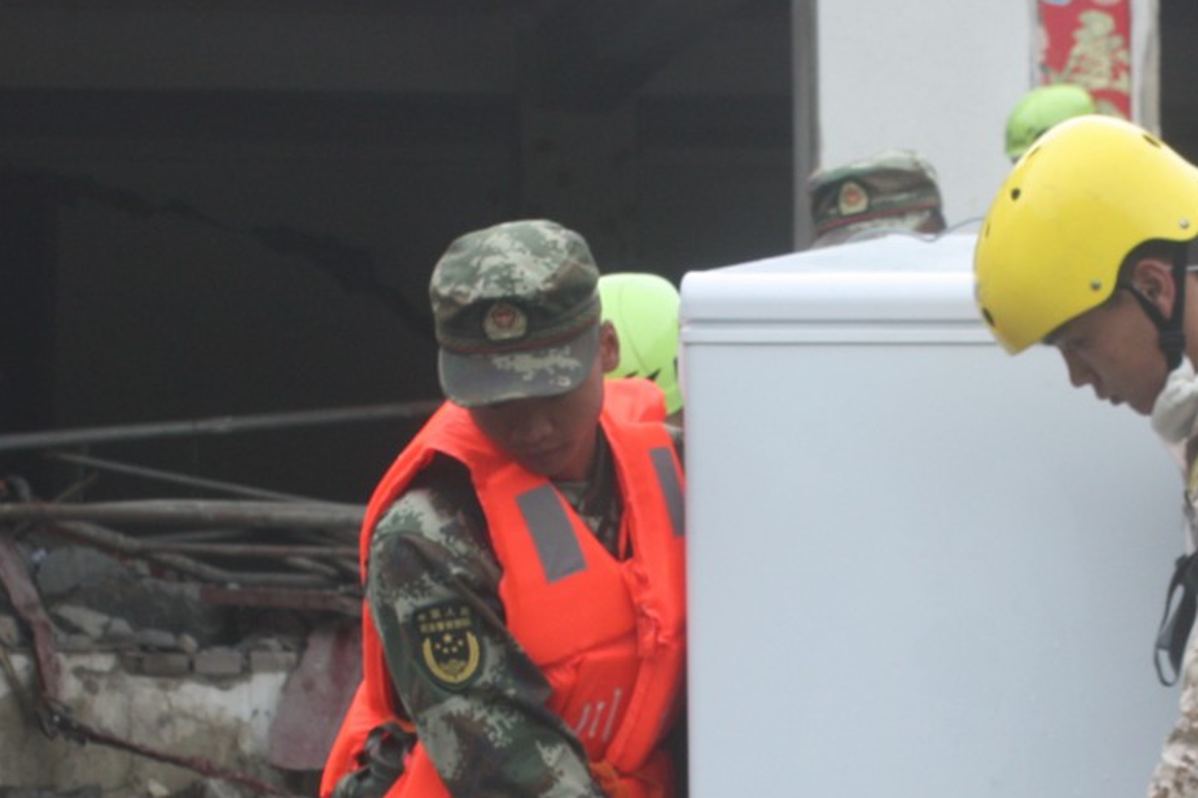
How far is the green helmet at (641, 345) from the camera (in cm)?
541.4
